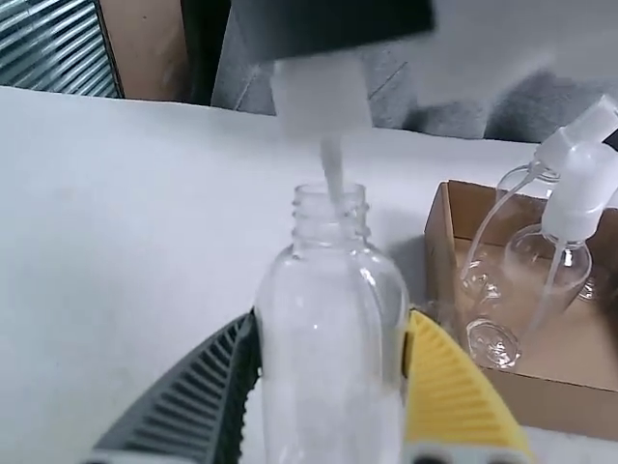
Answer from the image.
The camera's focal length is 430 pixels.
The camera is separated from the cardboard box seen at <521, 401> by 22.8 cm.
Of the spot at pixel <93, 161> and the uncapped bottle seen at <328, 309>, the one farther from the camera is the spot at pixel <93, 161>.
In this image, the depth of the spot at pixel <378, 217> is roughly 36.0 cm.
Seen from the camera, the spot at pixel <398, 84> lies at a depth of 44.1 cm.
Between the spot at pixel <357, 293> and the spot at pixel <574, 170>, the object deeper in the scene is the spot at pixel <574, 170>.
Between the spot at pixel <320, 87> and the spot at pixel <191, 217>, the one more in the foreground is the spot at pixel <320, 87>.
